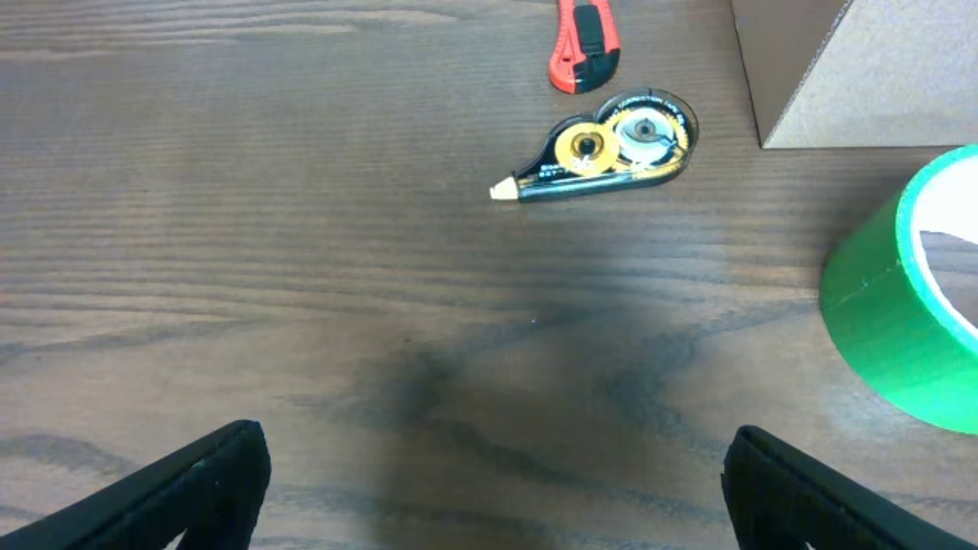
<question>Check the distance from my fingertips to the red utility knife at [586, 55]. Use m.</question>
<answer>0.233</answer>
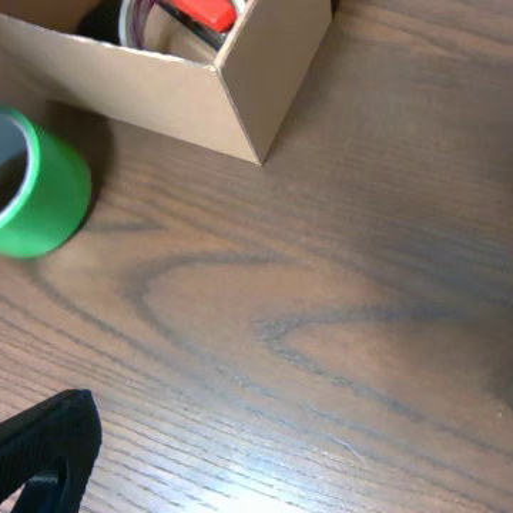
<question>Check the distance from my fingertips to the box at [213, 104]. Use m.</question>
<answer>0.212</answer>
